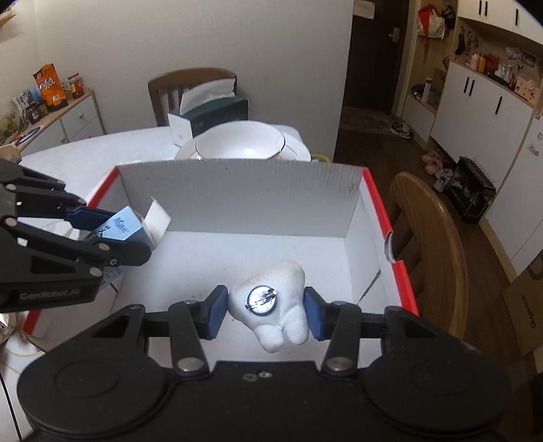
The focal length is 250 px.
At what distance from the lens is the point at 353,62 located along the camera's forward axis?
213.7cm

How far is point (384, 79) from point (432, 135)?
0.925 metres

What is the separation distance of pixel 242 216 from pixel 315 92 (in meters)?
1.034

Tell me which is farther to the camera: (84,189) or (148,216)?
(84,189)

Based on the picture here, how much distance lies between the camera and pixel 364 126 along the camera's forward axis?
7.443ft

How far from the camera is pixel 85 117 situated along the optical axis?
37.05 inches

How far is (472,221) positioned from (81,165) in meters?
2.144

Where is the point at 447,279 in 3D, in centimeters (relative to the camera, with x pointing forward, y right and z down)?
(25.1, 22.4, 5.9)

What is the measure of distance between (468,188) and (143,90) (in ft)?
7.247

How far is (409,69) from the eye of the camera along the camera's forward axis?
197.9 cm

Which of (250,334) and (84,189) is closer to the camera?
(250,334)

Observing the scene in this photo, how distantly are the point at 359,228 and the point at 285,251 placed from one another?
0.092m

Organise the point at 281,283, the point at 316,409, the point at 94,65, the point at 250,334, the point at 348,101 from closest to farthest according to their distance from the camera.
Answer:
the point at 316,409
the point at 281,283
the point at 250,334
the point at 94,65
the point at 348,101

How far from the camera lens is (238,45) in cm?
88.7

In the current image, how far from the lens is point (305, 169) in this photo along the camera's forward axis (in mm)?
245

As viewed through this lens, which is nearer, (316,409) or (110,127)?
(316,409)

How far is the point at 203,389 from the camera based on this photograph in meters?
0.048

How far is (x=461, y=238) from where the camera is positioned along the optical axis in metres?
1.307

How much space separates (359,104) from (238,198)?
2874mm

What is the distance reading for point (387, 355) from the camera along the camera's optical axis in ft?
0.182

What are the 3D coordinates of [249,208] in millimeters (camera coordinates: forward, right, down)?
(286, -20, -27)

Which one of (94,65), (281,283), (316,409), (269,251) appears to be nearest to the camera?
(316,409)

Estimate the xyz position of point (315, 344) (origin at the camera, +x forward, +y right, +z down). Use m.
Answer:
(0.223, 0.047, 0.108)
